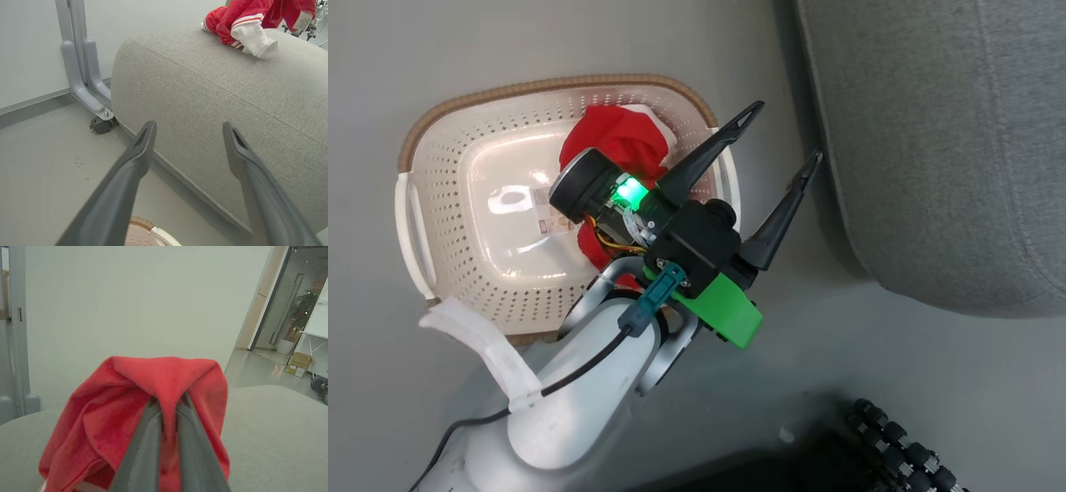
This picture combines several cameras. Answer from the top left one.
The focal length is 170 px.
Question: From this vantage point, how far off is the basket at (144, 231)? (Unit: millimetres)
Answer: 262mm

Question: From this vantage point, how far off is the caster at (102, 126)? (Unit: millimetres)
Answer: 560mm

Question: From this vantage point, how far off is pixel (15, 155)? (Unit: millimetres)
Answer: 478mm

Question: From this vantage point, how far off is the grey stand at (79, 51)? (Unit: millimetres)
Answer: 564mm

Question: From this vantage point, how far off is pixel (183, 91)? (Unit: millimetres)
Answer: 292mm

